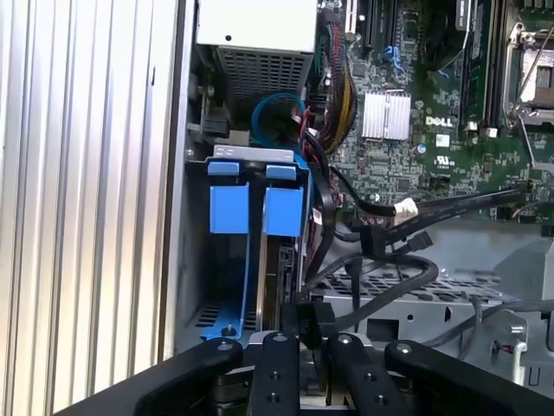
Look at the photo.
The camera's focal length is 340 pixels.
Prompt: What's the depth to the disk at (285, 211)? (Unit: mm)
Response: Approximately 189 mm

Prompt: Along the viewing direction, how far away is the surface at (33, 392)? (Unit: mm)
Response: Approximately 335 mm

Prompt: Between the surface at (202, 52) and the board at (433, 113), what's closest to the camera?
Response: The surface at (202, 52)

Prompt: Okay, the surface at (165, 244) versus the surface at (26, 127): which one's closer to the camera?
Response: The surface at (165, 244)

